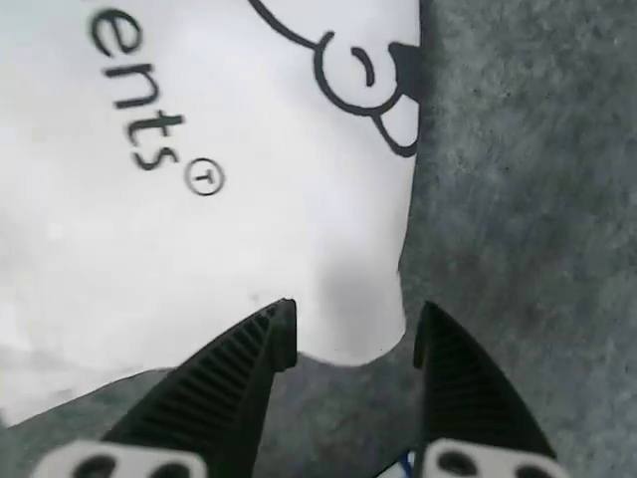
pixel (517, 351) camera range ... 20 centimetres
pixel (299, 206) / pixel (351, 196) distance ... 2 centimetres
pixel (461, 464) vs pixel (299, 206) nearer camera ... Pixel (461, 464)
